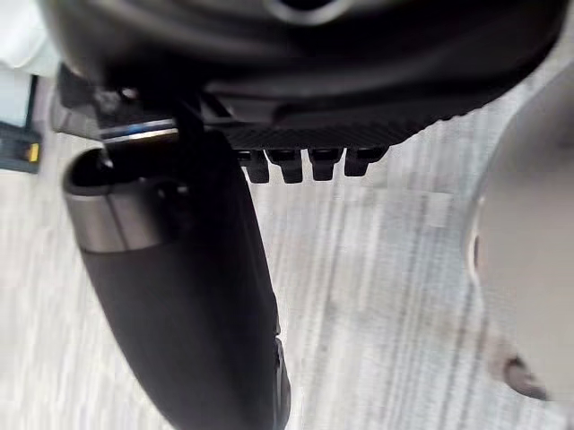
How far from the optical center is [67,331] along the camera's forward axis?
1299 mm

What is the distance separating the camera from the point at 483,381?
47.0cm

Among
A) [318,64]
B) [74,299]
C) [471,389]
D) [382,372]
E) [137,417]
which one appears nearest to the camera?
[318,64]

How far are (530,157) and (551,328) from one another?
0.350 feet

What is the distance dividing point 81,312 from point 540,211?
1.627m

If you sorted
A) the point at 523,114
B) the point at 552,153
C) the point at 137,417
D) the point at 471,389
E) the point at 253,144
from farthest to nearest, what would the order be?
the point at 137,417 → the point at 471,389 → the point at 523,114 → the point at 552,153 → the point at 253,144

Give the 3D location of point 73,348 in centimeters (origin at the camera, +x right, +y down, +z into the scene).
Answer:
(-103.2, 61.1, 125.3)

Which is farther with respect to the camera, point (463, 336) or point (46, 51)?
point (46, 51)

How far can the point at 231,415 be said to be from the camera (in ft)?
0.204

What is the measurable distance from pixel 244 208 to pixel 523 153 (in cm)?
20.3

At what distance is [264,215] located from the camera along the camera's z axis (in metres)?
0.766

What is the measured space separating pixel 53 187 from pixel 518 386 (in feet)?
6.895

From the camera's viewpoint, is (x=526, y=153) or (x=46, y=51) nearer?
(x=526, y=153)

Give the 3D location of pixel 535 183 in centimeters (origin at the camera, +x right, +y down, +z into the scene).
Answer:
(14.9, -2.2, 16.5)

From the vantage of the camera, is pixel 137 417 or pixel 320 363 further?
pixel 137 417

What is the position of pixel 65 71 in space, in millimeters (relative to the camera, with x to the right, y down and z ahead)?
(-41, -27, 48)

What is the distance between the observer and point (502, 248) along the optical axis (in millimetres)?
188

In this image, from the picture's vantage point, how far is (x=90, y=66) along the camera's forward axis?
0.149 feet

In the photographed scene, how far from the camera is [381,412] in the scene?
1.800 feet

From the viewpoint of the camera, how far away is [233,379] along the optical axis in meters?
0.060

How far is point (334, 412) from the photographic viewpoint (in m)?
0.598

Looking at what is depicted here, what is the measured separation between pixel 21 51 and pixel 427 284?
63.60 inches

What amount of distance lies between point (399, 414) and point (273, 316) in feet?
2.035
